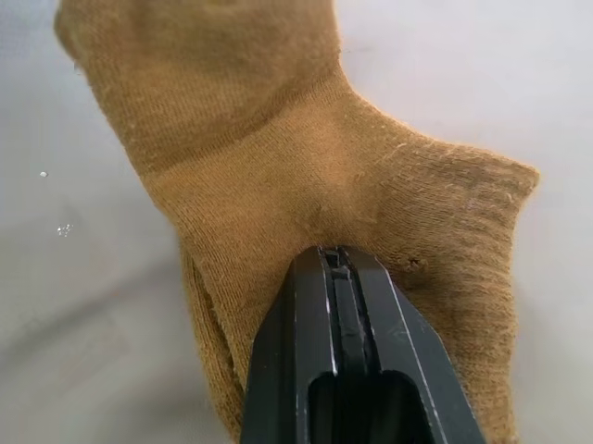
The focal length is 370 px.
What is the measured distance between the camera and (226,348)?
81 mm

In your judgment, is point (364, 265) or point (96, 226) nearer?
point (364, 265)

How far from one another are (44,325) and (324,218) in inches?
3.34

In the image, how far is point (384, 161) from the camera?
0.339ft

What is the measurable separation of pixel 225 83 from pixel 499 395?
10.0 centimetres

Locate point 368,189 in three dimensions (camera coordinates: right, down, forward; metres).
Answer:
(0.021, -0.009, 0.102)

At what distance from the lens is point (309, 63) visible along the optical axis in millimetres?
112

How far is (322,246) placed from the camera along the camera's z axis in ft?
0.314

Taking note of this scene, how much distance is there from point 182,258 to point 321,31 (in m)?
0.080

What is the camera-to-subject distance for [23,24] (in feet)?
0.572

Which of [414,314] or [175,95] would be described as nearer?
[414,314]

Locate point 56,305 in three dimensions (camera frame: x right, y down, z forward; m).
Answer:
(-0.068, 0.025, 0.106)

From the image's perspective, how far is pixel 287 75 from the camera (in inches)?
4.31

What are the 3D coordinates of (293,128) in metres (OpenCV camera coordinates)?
(0.001, -0.028, 0.109)

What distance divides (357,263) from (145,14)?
8.0 centimetres

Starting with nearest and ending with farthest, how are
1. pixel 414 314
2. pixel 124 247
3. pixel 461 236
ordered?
pixel 414 314, pixel 461 236, pixel 124 247

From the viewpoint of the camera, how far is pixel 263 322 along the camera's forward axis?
0.069m

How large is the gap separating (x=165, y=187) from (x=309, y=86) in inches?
2.15

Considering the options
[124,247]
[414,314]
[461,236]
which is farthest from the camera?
[124,247]

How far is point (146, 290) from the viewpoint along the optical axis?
0.341 feet

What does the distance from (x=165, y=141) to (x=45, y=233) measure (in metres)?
0.058

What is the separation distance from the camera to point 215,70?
100 millimetres
